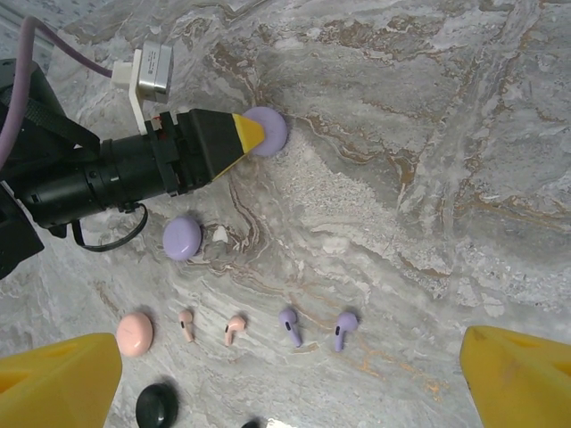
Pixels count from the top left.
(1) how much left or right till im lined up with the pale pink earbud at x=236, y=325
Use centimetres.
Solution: 4.7 cm to the left
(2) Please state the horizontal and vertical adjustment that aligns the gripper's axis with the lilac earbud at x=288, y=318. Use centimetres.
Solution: 0.1 cm to the right / 13.8 cm down
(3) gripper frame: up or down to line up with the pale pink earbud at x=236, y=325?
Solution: down
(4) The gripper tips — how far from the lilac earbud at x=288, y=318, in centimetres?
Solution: around 21.4 cm
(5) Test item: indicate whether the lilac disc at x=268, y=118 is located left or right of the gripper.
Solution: left
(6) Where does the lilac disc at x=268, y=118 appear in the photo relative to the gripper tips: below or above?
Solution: above
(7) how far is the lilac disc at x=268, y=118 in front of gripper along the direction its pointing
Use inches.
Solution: around 11.0 in
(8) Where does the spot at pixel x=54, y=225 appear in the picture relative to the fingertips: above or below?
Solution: above
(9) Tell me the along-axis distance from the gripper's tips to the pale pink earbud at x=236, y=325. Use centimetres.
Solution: around 18.3 cm
